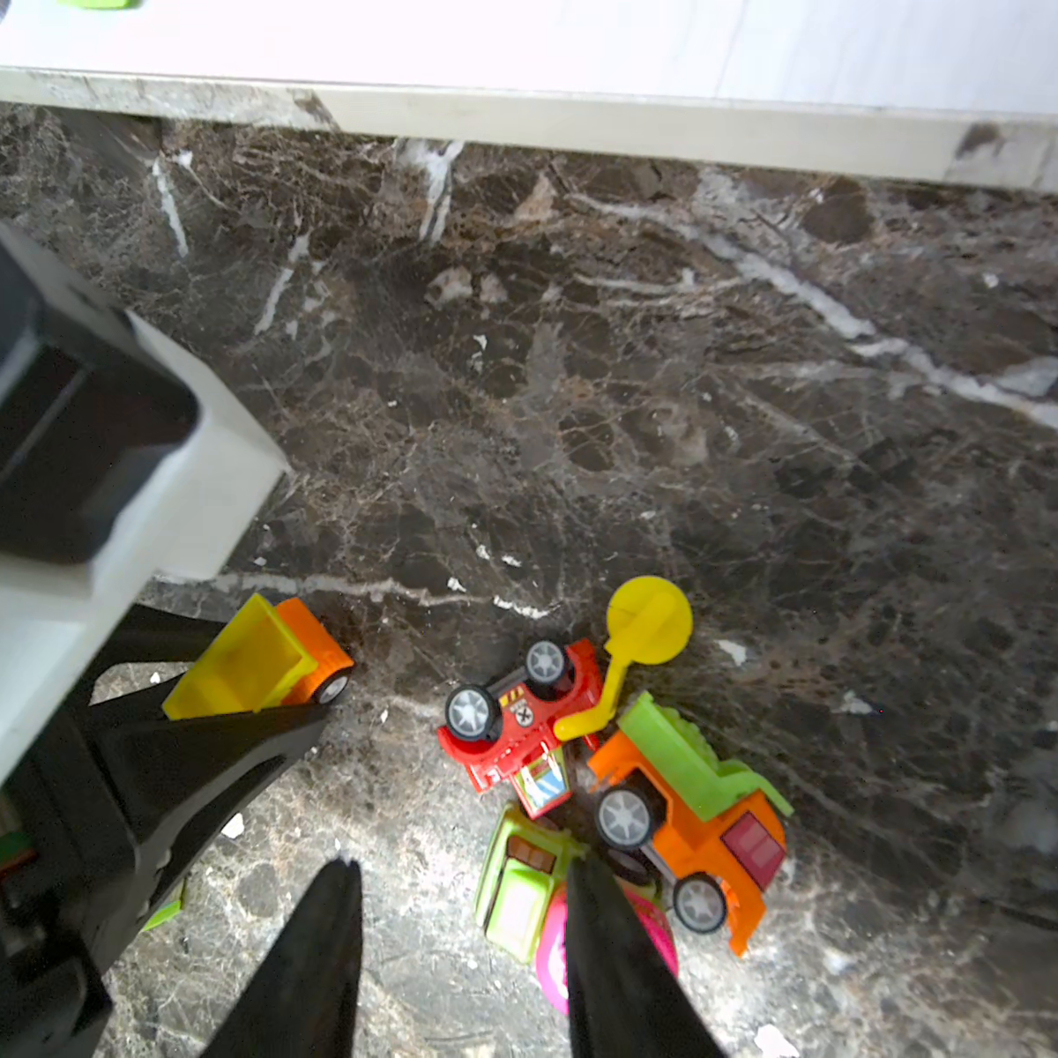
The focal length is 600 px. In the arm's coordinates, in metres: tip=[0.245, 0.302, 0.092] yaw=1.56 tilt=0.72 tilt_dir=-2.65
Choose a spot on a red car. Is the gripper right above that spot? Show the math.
Red car: pixel (518, 722)
Spot straight below the gripper: (548, 794)
Offset right in the picture ≈ -0.005 m
Offset up in the picture ≈ 0.017 m
Picture right, in the arm's axes = (cos(yaw), sin(yaw)) = (cos(1.56), sin(1.56)) = (0.011, 1.000)
Picture up, in the arm's axes = (-sin(yaw), cos(yaw)) = (-1.000, 0.011)
Move = offset right × picture right + offset up × picture up = -0.005 × (0.011, 1.000) + 0.017 × (-1.000, 0.011) = (-0.017, -0.005) m
Target = tip + move = (0.245, 0.302) + (-0.017, -0.005) = (0.228, 0.297) m
Length of the move = √((-0.017)² + (-0.005)²) = 0.018 m
Lined up (within 0.02 m)? 0.018 < 0.02, so yes
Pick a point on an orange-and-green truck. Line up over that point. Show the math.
Orange-and-green truck: pixel (689, 806)
Spot straight below the gripper: (548, 794)
Offset right in the picture ≈ 0.034 m
Offset up in the picture ≈ 0.001 m
Picture right, in the arm's axes = (cos(yaw), sin(yaw)) = (cos(1.56), sin(1.56)) = (0.011, 1.000)
Picture up, in the arm's axes = (-sin(yaw), cos(yaw)) = (-1.000, 0.011)
Move = offset right × picture right + offset up × picture up = 0.034 × (0.011, 1.000) + 0.001 × (-1.000, 0.011) = (-0.001, 0.034) m
Target = tip + move = (0.245, 0.302) + (-0.001, 0.034) = (0.244, 0.336) m
Length of the move = √((-0.001)² + 0.034²) = 0.034 m
Lined up before moving (within 0.02 m)? 0.034 ≥ 0.02, so no
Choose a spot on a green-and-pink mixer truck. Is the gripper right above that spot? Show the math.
Green-and-pink mixer truck: pixel (518, 892)
Spot straight below the gripper: (548, 794)
Offset right in the picture ≈ -0.005 m
Offset up in the picture ≈ -0.019 m
Picture right, in the arm's axes = (cos(yaw), sin(yaw)) = (cos(1.56), sin(1.56)) = (0.011, 1.000)
Picture up, in the arm's axes = (-sin(yaw), cos(yaw)) = (-1.000, 0.011)
Move = offset right × picture right + offset up × picture up = -0.005 × (0.011, 1.000) + (-0.019) × (-1.000, 0.011) = (0.019, -0.005) m
Target = tip + move = (0.245, 0.302) + (0.019, -0.005) = (0.264, 0.297) m
Length of the move = √(0.019² + (-0.005)²) = 0.01965 m
Lined up (within 0.02 m)? 0.01965 < 0.02, so yes
